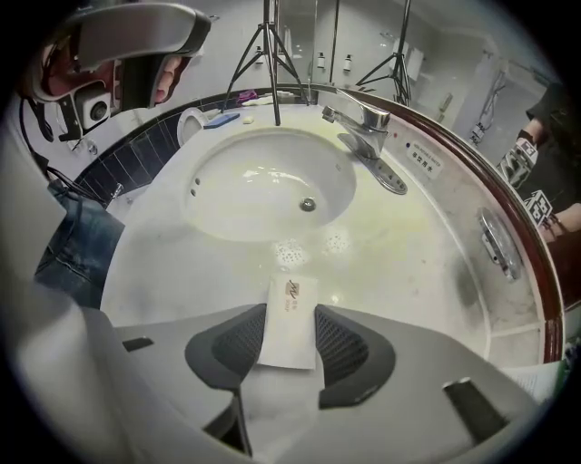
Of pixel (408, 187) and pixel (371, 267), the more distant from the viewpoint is pixel (408, 187).
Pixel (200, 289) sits 118 mm from the camera.
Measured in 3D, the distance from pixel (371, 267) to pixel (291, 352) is 118 mm.
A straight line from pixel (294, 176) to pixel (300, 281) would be 386 mm long.
